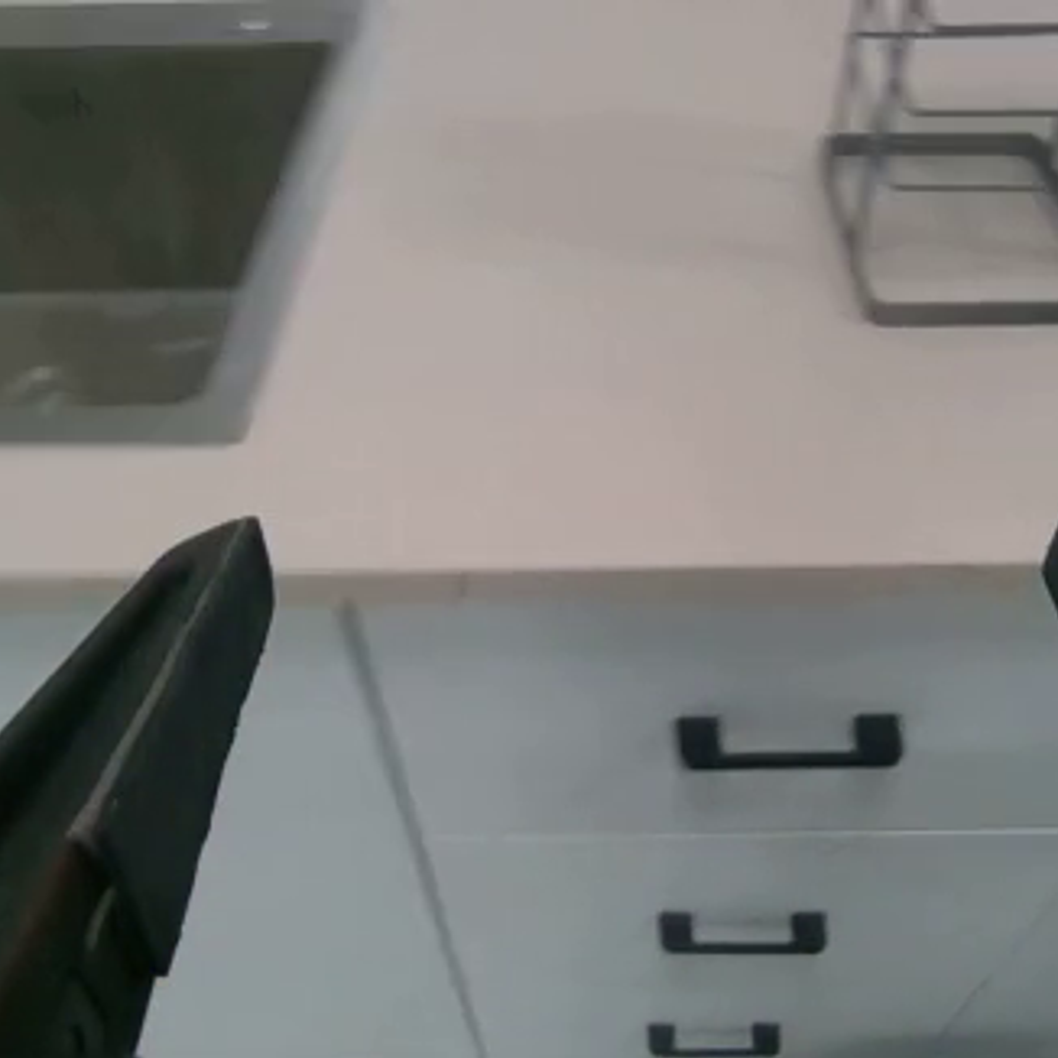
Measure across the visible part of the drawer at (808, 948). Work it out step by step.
Real span ≈ 37.6 cm
Opposite edges: (463, 954), (1012, 946)
Apparent span = √((1012 − 463)² + (954 − 946)²) = 549 px
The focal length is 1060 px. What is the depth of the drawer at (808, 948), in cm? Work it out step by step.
Distance from the camera = focal length × real span ÷ apparent span = 1060 × 37.6 ÷ 549 = 72.6 cm
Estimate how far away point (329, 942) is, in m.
0.680
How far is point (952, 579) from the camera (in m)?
0.376
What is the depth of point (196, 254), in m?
0.765
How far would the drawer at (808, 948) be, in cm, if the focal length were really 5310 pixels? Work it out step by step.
Distance from the camera = focal length × real span ÷ apparent span = 5310 × 37.6 ÷ 549 = 363.7 cm
